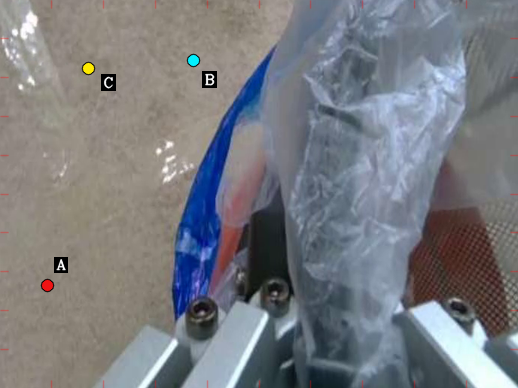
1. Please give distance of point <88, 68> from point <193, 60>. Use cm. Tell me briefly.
In the real scene, point <88, 68> and point <193, 60> are separated by 13.3 cm, point to point.
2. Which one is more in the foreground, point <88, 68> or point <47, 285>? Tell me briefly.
Of the two, point <88, 68> and point <47, 285>, the one nearest the camera is point <47, 285>.
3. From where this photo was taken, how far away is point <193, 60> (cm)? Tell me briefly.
From where the picture was taken, point <193, 60> is about 51.2 cm away.
